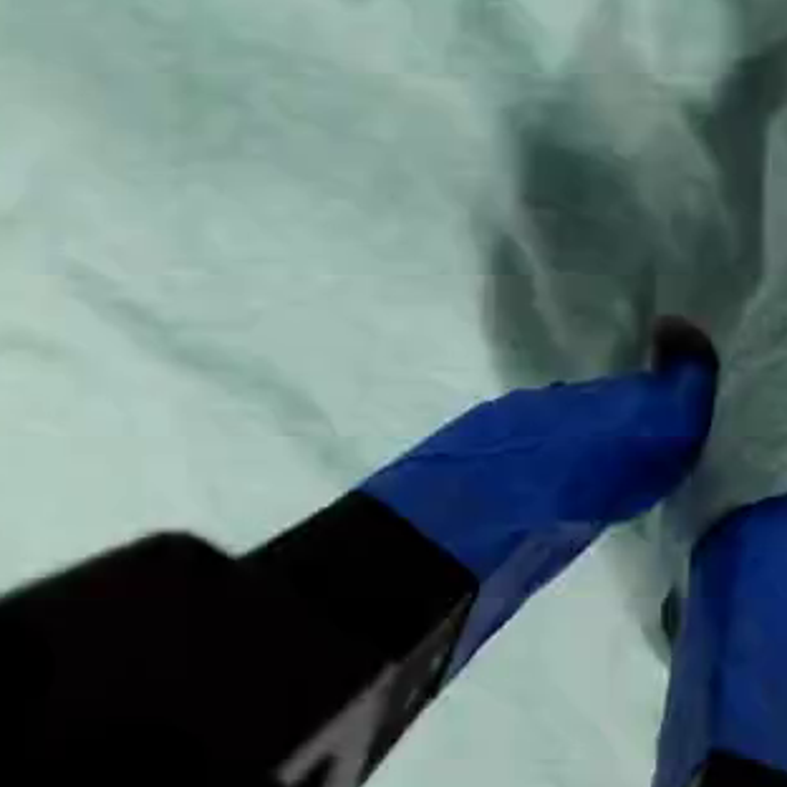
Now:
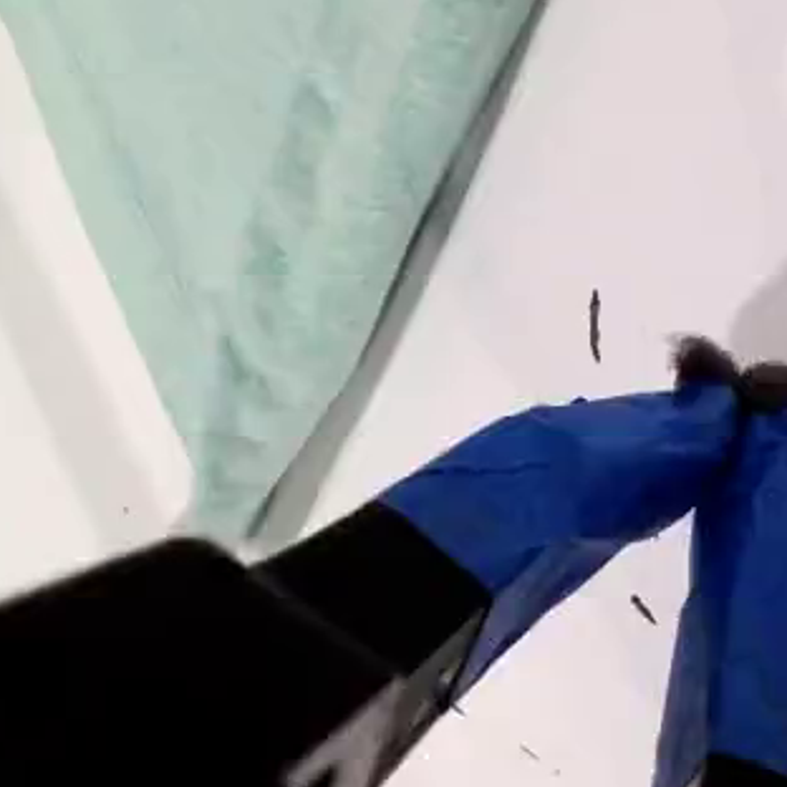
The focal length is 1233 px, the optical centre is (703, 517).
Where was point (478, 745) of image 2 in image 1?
out of view
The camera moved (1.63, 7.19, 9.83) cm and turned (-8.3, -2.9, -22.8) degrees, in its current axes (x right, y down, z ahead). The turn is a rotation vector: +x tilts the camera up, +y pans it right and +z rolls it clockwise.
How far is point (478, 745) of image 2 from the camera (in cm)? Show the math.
In image 1: out of view, so can't triangulate
Estimated depth ≈ 25.7 cm
